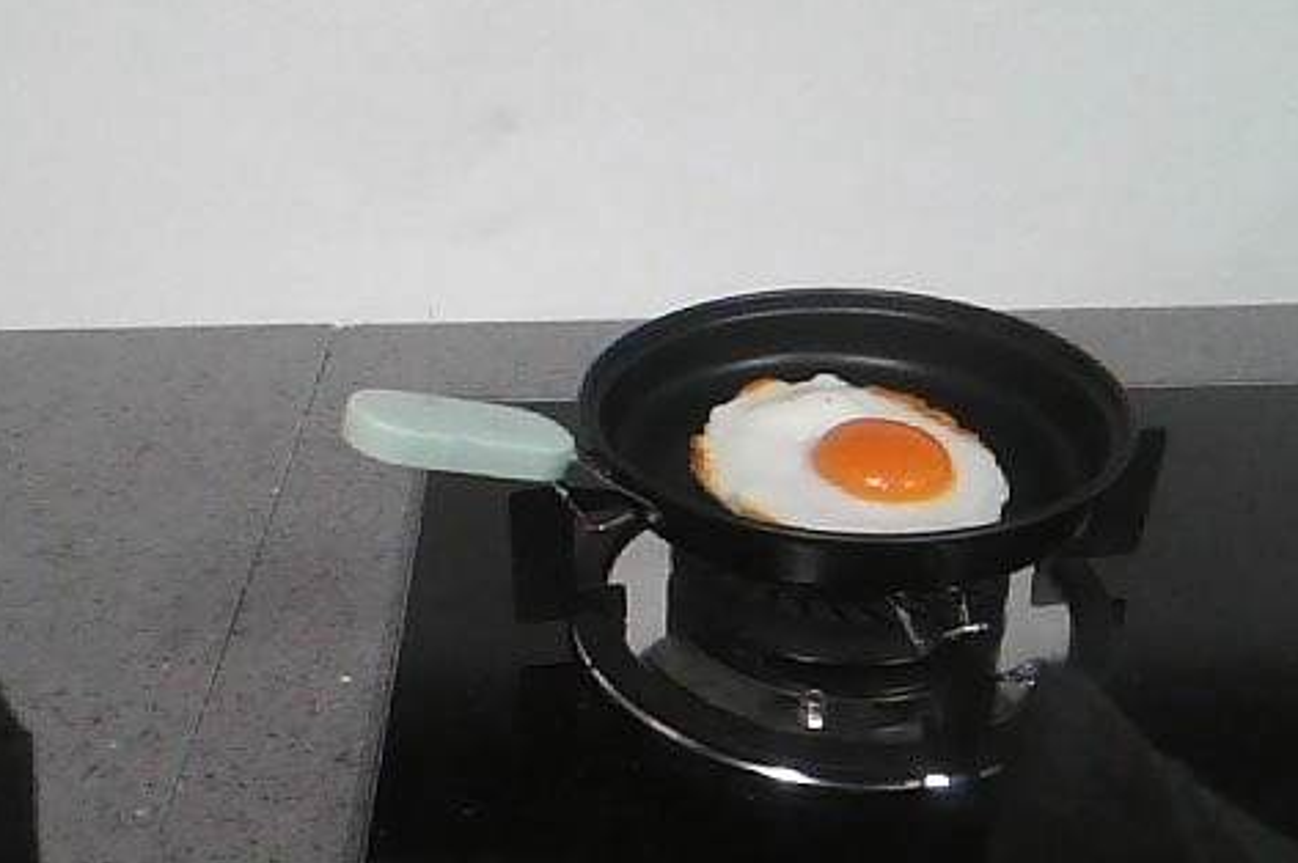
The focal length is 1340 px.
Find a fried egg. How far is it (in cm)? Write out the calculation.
Location: (820, 454)
Endpoints: (700, 432), (1004, 482)
Span in pixels = sqrt((1004 - 700)^2 + (482 - 432)^2) = 308 px
Real span ≈ 9.4 cm
Distance from the camera = focal length * real span / span in pixels = 1340 * 9.4 / 308 = 40.9 cm
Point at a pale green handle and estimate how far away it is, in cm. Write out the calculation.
Location: (460, 435)
Endpoints: (345, 422), (575, 450)
Span in pixels = sqrt((575 - 345)^2 + (450 - 422)^2) = 232 px
Real span ≈ 6.2 cm
Distance from the camera = focal length * real span / span in pixels = 1340 * 6.2 / 232 = 35.8 cm
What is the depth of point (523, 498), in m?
0.42
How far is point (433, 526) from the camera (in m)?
0.53
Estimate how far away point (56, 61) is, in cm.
63.3
